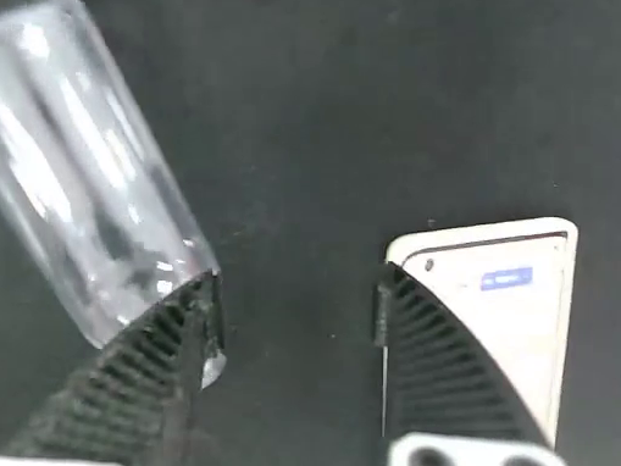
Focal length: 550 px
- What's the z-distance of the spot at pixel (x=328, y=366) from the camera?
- ~20.5 cm.
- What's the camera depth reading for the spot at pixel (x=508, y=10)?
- ~19.3 cm.
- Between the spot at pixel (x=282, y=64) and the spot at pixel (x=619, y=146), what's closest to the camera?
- The spot at pixel (x=282, y=64).
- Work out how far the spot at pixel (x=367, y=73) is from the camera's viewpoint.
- ~18.3 cm.
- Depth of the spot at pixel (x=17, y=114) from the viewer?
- ~15.3 cm.
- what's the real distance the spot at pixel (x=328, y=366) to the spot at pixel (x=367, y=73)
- ~10.5 cm.
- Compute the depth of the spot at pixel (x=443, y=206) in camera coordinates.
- ~20.3 cm.
